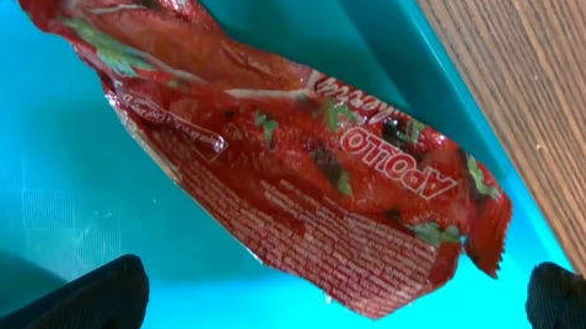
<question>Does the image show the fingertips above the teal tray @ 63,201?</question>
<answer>no</answer>
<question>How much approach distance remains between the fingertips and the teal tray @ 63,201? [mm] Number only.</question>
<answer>24</answer>
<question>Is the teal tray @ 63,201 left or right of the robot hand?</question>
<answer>left</answer>
